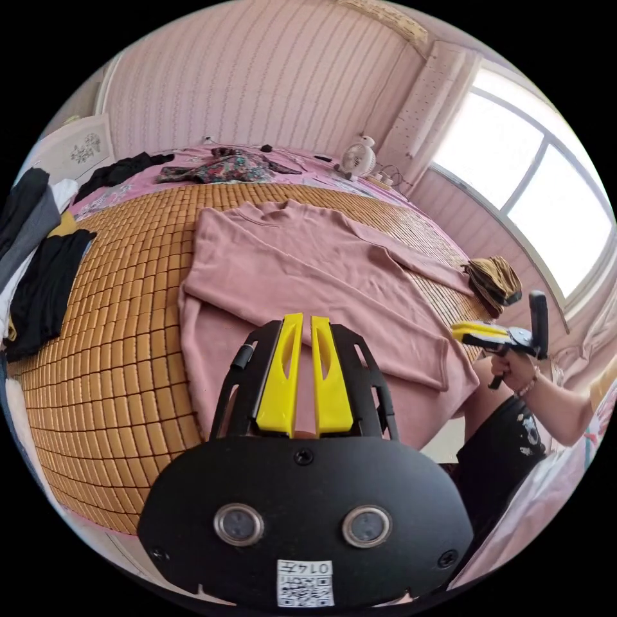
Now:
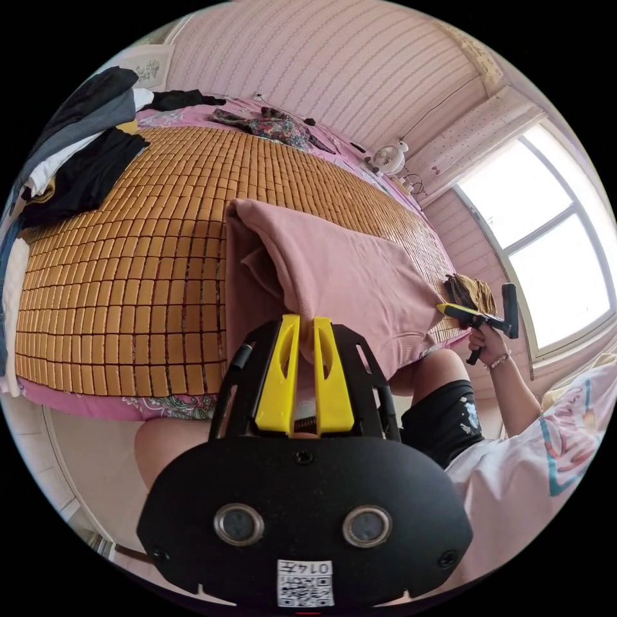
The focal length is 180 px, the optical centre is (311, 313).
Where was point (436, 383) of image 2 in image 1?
[487, 409]
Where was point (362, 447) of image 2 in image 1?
on the gripper
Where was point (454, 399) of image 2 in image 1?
[510, 421]
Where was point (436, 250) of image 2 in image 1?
[439, 239]
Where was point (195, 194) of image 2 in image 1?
[145, 287]
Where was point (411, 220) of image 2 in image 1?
[404, 216]
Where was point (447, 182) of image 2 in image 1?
[426, 164]
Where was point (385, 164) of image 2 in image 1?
[356, 165]
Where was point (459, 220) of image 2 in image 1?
[448, 196]
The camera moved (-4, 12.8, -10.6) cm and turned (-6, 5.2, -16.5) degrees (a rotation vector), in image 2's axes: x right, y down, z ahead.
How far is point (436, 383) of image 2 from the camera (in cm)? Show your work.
In image 1: (487, 409)
Lens distortion: too large to triangulate
Depth by eye ≈ 50.0 cm
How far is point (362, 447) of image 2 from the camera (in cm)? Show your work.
In image 1: it moves with the camera, so can't triangulate
Depth by eye ≈ 4.8 cm
